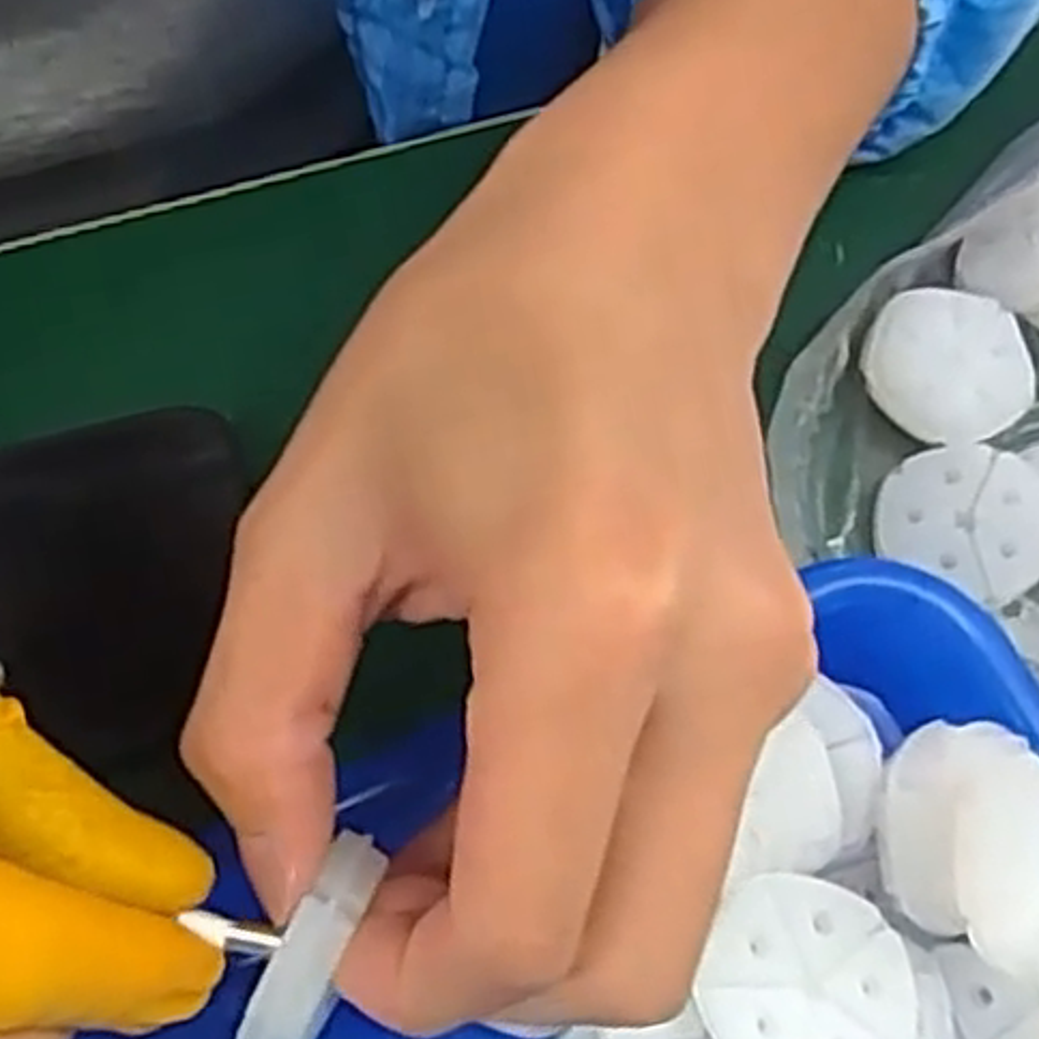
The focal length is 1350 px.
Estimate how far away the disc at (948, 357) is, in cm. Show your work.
Edges: (859, 368), (1035, 368)
Actual size ≈ 4.1 cm
Size in the image = 1035 − 859 = 176 px
Distance = focal length × actual size ÷ size in the image = 1350 × 4.1 ÷ 176 = 31.4 cm
